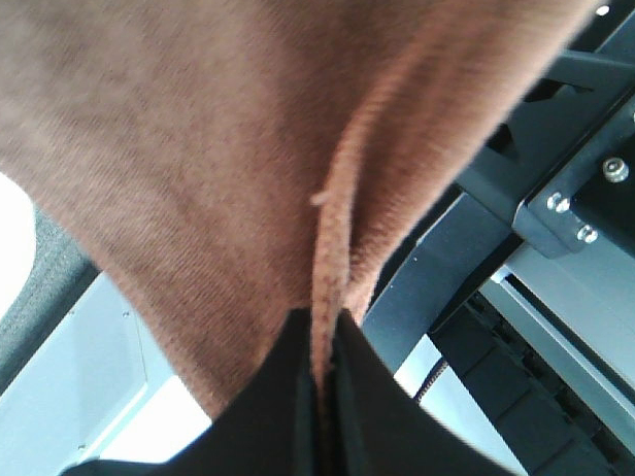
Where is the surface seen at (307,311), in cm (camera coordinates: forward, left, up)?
(11.6, 0.2, -1.7)

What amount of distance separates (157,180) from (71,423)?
0.902 metres

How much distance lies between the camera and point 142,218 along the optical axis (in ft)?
0.540

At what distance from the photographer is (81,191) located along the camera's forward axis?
165 mm

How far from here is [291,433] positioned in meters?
0.071

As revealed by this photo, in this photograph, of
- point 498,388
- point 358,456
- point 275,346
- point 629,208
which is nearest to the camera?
point 358,456

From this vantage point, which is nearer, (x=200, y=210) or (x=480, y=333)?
(x=200, y=210)

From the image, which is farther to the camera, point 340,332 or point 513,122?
point 513,122

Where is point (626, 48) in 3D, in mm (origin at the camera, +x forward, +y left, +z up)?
(289, -176, 108)

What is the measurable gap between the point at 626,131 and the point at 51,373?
3.726 feet

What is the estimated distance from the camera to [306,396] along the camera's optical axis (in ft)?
0.270

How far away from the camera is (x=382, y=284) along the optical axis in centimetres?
32.2

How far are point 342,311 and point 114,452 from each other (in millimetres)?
842

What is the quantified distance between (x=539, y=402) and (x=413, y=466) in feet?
0.925

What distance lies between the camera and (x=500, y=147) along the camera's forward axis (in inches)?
10.50

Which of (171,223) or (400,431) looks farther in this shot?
(171,223)

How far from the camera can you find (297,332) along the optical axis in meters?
0.104

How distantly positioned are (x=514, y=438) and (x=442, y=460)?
277 mm

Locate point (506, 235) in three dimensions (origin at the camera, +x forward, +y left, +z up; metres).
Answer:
(0.352, -0.130, 0.002)

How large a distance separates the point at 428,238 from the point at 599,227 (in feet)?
0.354

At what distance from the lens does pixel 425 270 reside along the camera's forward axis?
0.333 metres

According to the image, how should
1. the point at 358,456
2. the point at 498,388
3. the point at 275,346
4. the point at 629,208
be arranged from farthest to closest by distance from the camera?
the point at 498,388
the point at 629,208
the point at 275,346
the point at 358,456

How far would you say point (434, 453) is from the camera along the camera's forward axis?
6.6 centimetres
